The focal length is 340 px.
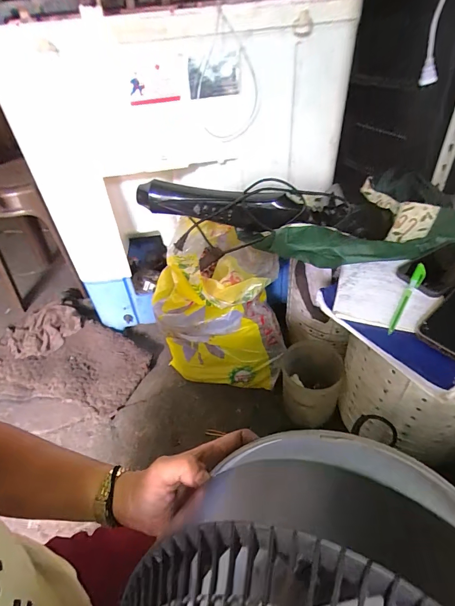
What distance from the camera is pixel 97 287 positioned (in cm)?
94.9

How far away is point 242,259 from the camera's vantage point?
72.5 centimetres

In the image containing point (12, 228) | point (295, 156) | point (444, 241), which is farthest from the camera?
point (12, 228)

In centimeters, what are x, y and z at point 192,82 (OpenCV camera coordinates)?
(-6.5, -40.5, 62.0)

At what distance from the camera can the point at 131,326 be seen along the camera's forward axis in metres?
1.072

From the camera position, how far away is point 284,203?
2.328 feet

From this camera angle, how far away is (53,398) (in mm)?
911

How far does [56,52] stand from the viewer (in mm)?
536

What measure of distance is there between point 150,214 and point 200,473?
757 mm

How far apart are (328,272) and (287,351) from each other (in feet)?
0.774

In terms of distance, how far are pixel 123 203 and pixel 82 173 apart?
0.167 metres

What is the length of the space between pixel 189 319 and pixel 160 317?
79 millimetres

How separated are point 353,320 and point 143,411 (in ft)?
2.003

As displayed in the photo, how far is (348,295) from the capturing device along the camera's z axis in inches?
20.73

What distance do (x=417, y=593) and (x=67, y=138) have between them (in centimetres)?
82.1

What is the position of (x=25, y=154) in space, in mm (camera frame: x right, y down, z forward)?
(-423, -311, 705)

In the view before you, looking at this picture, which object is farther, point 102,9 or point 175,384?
point 175,384

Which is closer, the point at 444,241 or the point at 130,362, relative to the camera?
the point at 444,241

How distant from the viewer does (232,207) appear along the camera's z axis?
70.8 centimetres

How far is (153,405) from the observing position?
2.928 feet

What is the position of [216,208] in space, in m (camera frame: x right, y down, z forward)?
(-0.022, -0.198, 0.710)

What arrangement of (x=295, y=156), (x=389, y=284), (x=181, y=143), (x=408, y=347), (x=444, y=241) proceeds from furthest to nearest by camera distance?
1. (x=295, y=156)
2. (x=181, y=143)
3. (x=444, y=241)
4. (x=389, y=284)
5. (x=408, y=347)

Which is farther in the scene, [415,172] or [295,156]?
[295,156]
